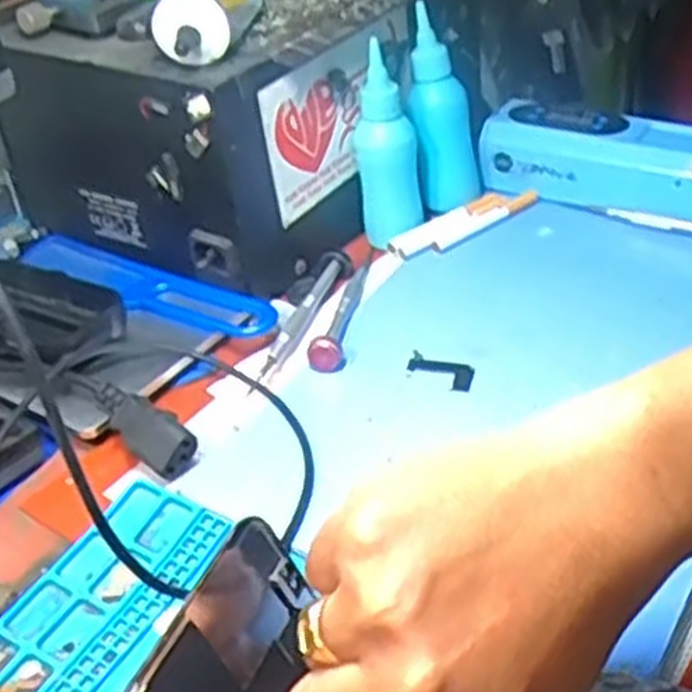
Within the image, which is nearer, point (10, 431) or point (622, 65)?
point (10, 431)

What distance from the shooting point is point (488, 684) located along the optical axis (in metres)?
0.245

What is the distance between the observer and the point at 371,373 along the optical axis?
48.0 cm

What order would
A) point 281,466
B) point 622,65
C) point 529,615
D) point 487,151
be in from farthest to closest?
point 622,65, point 487,151, point 281,466, point 529,615

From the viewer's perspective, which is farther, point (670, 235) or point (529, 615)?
point (670, 235)

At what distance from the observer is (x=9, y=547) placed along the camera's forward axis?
42.0cm

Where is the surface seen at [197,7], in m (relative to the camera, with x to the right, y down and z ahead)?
(-0.070, -0.161, 0.469)

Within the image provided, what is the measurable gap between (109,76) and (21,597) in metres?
0.259

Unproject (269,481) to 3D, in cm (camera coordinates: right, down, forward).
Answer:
(-3.4, 6.0, 43.5)

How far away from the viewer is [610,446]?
270 millimetres

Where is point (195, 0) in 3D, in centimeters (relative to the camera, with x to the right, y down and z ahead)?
(-7.1, -16.4, 46.9)

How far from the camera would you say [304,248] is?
549 millimetres

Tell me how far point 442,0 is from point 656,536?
424mm

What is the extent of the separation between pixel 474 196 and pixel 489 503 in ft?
1.192

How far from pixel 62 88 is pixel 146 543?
26.0 centimetres

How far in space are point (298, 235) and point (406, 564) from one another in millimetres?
314

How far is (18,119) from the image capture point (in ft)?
1.877

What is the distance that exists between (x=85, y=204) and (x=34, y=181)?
0.048 meters

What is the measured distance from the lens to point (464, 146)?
1.918 feet

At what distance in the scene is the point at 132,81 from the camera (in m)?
0.491

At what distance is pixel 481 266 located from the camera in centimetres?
53.9

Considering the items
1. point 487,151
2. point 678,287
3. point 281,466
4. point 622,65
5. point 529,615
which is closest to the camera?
point 529,615

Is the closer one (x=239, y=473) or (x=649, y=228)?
(x=239, y=473)
